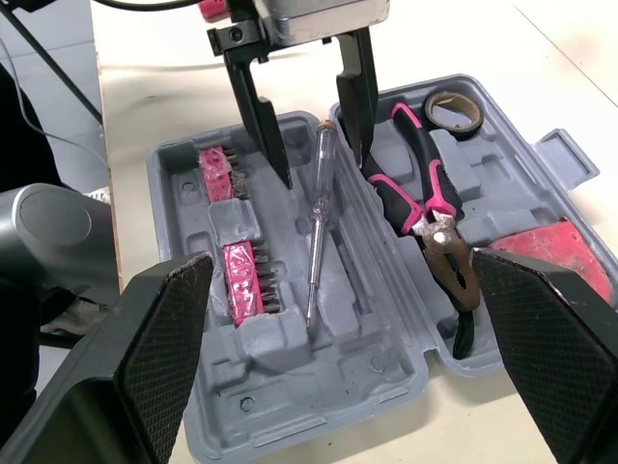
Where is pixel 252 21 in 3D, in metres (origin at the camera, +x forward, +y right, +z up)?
(0.167, -0.025, 0.094)

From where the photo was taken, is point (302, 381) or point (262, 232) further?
point (262, 232)

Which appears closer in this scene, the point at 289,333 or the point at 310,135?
the point at 289,333

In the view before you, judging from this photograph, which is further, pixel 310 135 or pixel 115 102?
pixel 115 102

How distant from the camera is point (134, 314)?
0.066m

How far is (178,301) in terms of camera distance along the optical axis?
76 mm

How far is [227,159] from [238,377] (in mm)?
135

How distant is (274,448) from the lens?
16.4cm

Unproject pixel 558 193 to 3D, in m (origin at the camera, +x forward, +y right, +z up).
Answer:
(0.229, 0.153, 0.025)

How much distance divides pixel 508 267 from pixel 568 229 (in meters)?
0.167

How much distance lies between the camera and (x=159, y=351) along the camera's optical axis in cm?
6.7

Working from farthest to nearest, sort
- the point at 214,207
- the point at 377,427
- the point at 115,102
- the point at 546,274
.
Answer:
the point at 115,102 > the point at 214,207 > the point at 377,427 > the point at 546,274

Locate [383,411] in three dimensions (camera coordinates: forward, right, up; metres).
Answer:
(0.170, 0.034, -0.080)

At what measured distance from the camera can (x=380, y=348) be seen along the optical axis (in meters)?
0.199

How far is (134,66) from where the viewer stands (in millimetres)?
377

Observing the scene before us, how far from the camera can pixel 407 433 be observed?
0.185 m

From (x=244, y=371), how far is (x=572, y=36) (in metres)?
0.439

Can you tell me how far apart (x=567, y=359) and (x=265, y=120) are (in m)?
0.164

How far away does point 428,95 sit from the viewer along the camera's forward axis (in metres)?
0.276

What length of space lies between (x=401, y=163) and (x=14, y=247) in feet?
1.013

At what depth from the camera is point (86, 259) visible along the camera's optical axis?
34.9cm

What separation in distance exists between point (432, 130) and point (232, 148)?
0.449 feet

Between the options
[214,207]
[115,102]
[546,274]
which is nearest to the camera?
[546,274]
